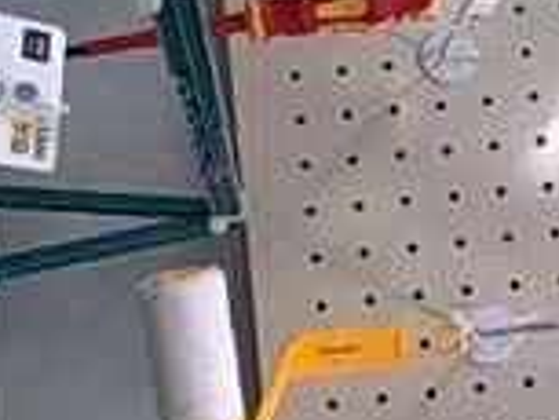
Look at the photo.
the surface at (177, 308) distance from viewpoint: 37.1 cm
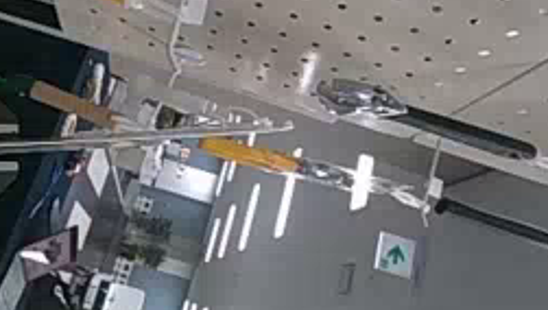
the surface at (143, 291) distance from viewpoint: 627.3 cm
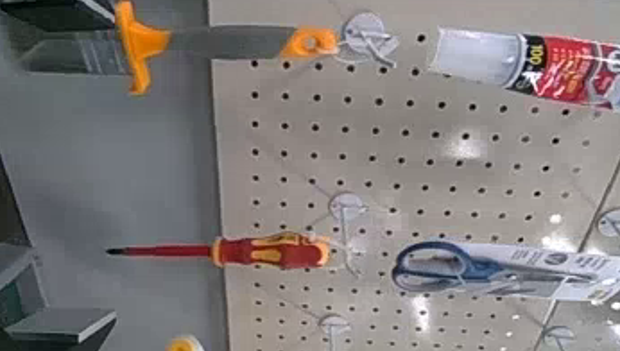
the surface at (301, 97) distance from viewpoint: 36.1 cm
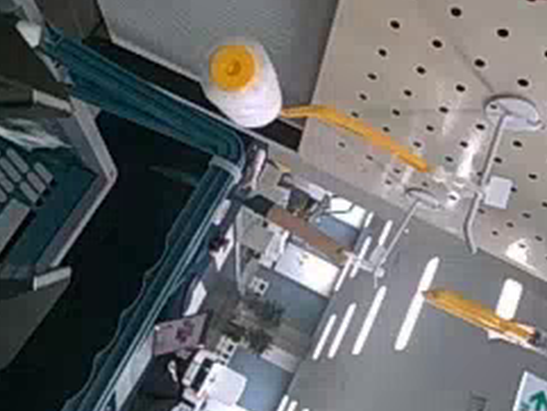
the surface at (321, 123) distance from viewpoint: 45.5 cm
